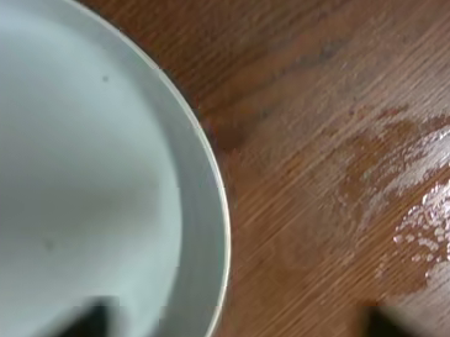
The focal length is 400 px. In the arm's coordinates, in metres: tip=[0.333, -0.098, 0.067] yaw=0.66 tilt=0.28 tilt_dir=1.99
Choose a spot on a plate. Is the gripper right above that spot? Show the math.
Plate: at (33, 189)
Going straight down, the gripper lands at: (224, 243)
Offset right in the image ≈ -0.074 m
Offset up in the image ≈ 0.019 m
Image right, in the arm's axes = (cos(yaw), sin(yaw)) = (cos(0.66), sin(0.66)) = (0.790, 0.613)
Image up, in the arm's axes = (-sin(yaw), cos(yaw)) = (-0.613, 0.790)
Move = offset right * image right + offset up * image up = -0.074 * (0.790, 0.613) + 0.019 * (-0.613, 0.790) = (-0.070, -0.030) m
Goal = tip + move = (0.333, -0.098) + (-0.070, -0.030) = (0.263, -0.128) m
Length of the move = sqrt((-0.070)^2 + (-0.030)^2) = 0.076 m
Lined up (within 0.02 m)? 0.076 >= 0.02, so no
